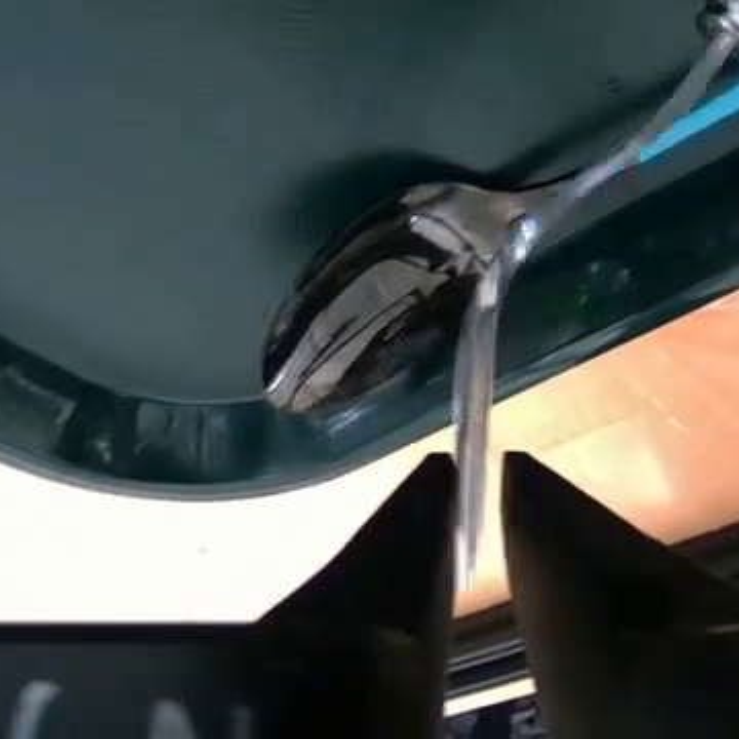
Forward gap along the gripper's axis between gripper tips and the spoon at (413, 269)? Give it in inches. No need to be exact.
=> around 2 inches
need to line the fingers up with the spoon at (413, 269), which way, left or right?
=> left
